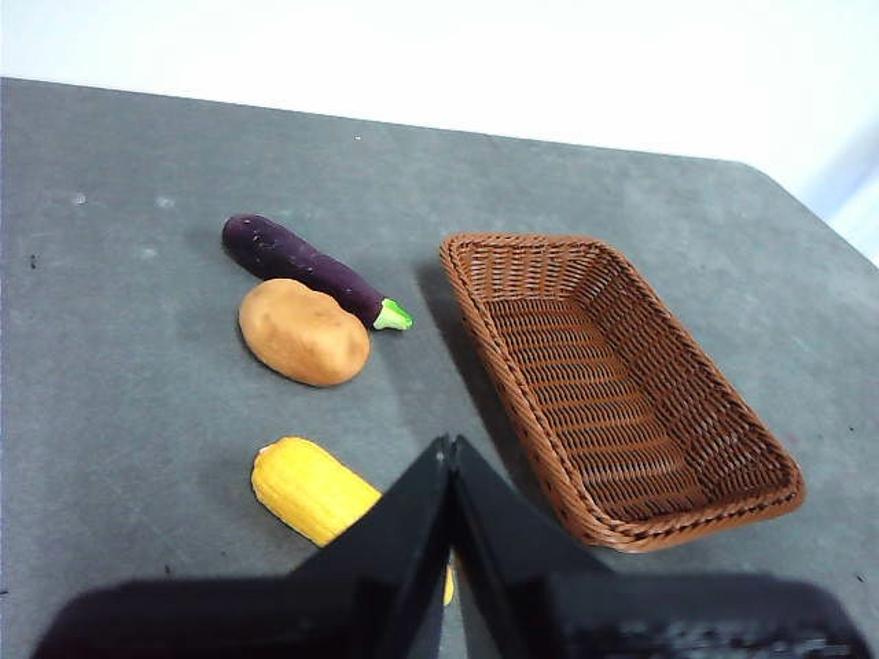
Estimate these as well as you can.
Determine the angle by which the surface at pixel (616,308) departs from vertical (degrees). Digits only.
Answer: 14
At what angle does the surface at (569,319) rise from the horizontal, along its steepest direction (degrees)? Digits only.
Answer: 1
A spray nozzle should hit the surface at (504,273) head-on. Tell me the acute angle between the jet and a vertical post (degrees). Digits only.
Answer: 80
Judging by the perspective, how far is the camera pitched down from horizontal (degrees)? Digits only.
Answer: 40
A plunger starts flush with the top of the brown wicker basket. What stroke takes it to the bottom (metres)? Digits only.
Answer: 0.057
